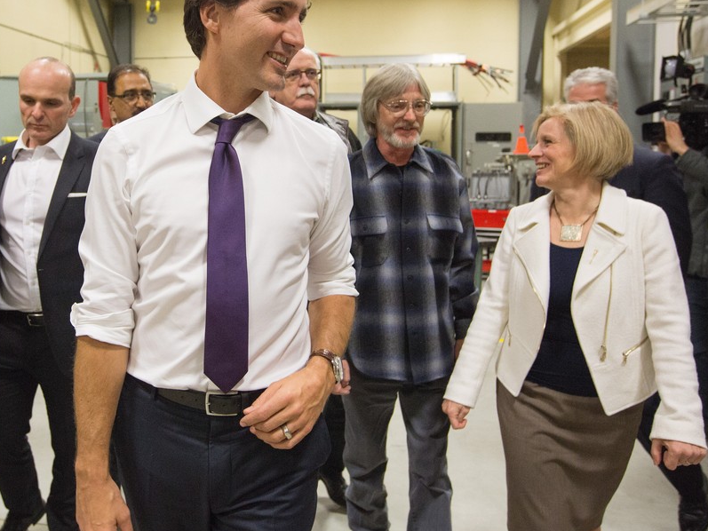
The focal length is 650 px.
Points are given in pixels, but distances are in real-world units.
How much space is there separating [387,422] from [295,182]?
1159 millimetres

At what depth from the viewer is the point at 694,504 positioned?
2358mm

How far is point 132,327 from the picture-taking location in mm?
1109

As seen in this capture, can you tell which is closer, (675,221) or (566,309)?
(566,309)

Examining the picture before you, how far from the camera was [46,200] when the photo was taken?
2.06 metres

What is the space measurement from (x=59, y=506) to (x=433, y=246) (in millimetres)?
1394

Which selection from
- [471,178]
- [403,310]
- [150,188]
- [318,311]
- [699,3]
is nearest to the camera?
[150,188]

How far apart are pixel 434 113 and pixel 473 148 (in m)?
1.32

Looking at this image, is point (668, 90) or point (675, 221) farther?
point (668, 90)

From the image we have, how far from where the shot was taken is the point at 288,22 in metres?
1.07

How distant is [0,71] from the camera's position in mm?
7266

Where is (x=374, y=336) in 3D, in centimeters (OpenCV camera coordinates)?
(6, 21, 196)

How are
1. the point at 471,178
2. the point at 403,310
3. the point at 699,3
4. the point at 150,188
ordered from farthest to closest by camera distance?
1. the point at 471,178
2. the point at 699,3
3. the point at 403,310
4. the point at 150,188

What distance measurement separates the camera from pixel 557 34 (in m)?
9.08

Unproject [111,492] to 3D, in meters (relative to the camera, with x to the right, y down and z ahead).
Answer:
(-0.40, 0.37, 1.09)

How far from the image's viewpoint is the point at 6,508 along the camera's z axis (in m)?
2.35

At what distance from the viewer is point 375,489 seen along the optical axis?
6.82 feet

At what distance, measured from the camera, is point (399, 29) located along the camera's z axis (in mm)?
9325

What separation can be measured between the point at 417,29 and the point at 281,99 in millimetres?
7621

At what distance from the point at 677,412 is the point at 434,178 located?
0.91 meters

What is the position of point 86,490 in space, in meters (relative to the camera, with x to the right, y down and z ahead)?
(-0.44, 0.37, 1.08)

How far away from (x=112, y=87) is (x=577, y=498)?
228 centimetres

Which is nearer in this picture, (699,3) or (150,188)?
(150,188)
